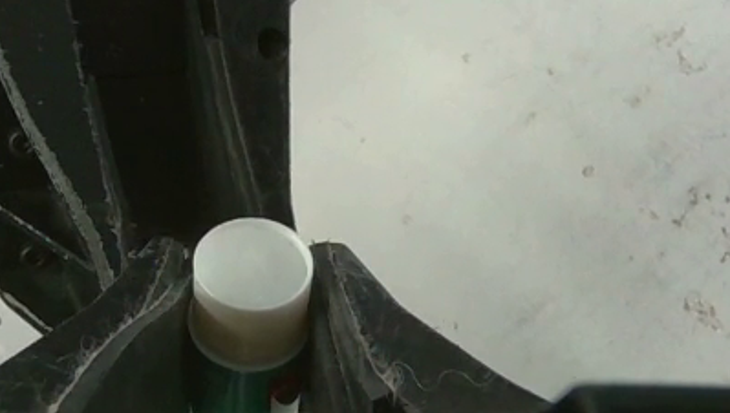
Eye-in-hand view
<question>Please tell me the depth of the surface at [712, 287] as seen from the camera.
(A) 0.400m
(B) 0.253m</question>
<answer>(A) 0.400m</answer>
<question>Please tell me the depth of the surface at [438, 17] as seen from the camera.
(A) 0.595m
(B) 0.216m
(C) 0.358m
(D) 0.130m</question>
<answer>(A) 0.595m</answer>
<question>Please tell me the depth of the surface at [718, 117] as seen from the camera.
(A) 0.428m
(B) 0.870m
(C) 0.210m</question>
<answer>(A) 0.428m</answer>
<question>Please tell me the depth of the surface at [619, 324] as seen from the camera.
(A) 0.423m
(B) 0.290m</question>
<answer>(A) 0.423m</answer>
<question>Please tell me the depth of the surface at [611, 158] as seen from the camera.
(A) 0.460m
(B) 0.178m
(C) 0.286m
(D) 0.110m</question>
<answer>(A) 0.460m</answer>
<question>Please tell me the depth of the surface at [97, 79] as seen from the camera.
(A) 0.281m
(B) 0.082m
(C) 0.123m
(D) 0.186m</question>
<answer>(D) 0.186m</answer>
